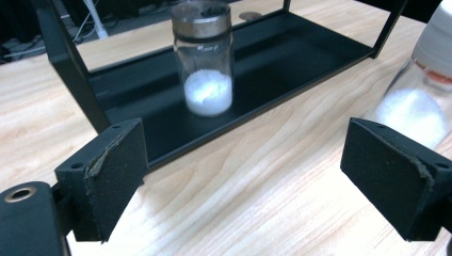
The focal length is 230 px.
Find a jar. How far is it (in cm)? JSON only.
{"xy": [199, 17], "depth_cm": 18.8}
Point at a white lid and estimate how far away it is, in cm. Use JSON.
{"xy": [432, 52], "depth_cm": 15.9}
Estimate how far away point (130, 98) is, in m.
0.288
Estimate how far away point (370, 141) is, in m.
0.084
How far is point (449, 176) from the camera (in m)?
0.061
